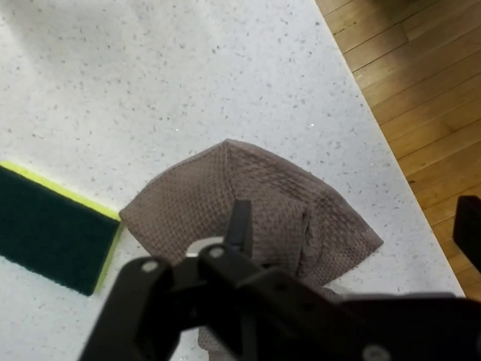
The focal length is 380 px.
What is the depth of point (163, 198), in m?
0.28
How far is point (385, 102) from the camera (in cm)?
113.4
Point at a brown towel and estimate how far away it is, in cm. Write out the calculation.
Pixel: (314, 238)
Edges: (140, 192), (372, 229)
Size in the image = √((372 - 140)² + (229 - 192)²) = 235 px
Real size ≈ 17.8 cm
Depth = focal length · real size / size in the image = 380 · 17.8 / 235 = 28.8 cm
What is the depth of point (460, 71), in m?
1.09
